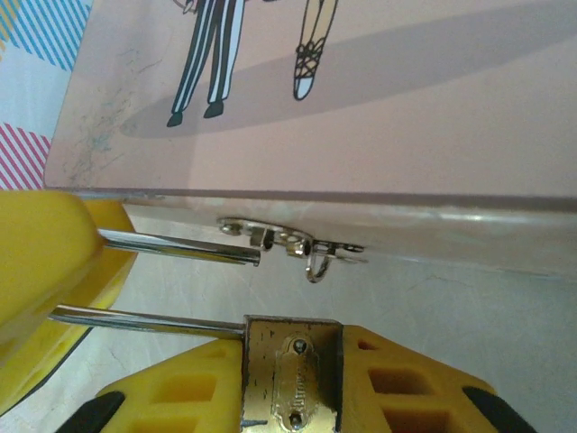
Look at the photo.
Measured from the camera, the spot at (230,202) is 64 mm away.
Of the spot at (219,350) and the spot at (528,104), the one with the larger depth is the spot at (219,350).
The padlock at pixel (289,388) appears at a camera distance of 72 mm.
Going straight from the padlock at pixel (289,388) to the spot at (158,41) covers 96 mm.
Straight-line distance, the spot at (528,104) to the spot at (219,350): 72 mm.
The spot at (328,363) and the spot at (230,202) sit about 42 mm from each other.
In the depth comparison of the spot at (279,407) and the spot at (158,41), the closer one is the spot at (279,407).
